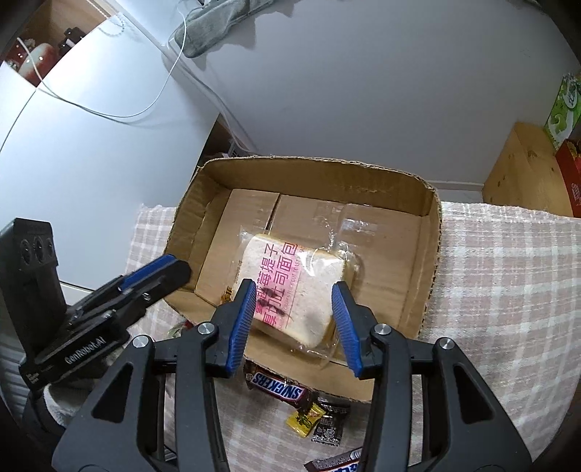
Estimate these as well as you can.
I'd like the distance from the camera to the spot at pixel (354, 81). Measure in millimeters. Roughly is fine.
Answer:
468 mm
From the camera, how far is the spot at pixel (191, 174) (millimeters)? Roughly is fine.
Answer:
582 mm
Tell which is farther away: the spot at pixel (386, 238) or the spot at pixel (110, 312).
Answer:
the spot at pixel (386, 238)
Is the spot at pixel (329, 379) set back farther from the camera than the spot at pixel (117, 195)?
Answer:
nope
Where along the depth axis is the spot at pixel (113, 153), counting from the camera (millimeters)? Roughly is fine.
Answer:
352 mm
